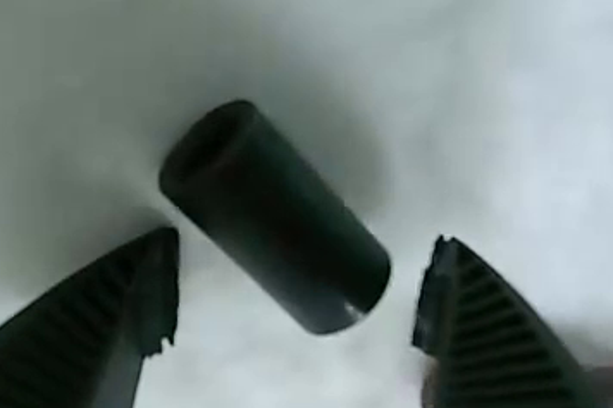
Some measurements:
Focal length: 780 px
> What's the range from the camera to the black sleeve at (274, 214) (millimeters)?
Its depth is about 124 mm.
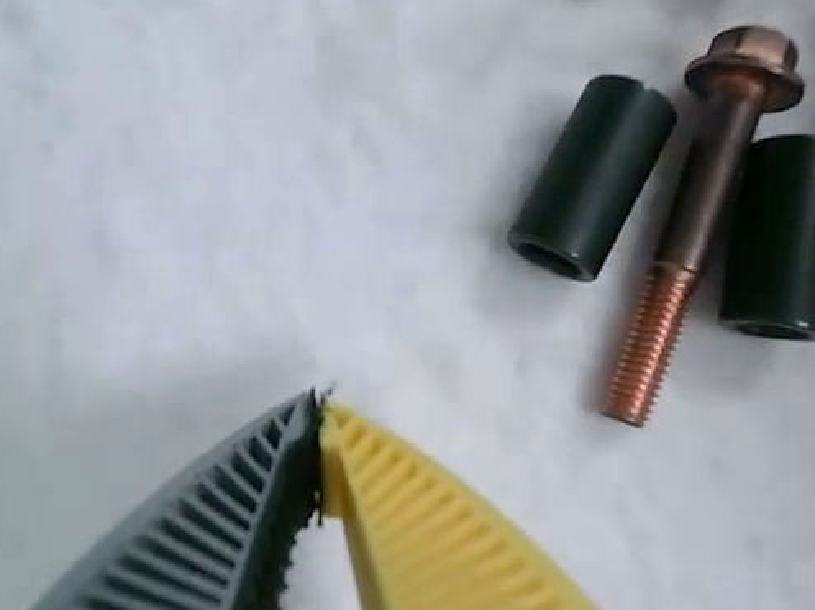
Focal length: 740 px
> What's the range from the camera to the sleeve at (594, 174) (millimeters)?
Its depth is about 133 mm.
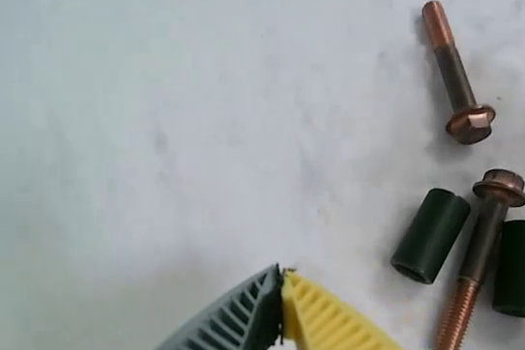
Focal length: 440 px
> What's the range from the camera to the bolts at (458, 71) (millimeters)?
Its depth is about 193 mm.
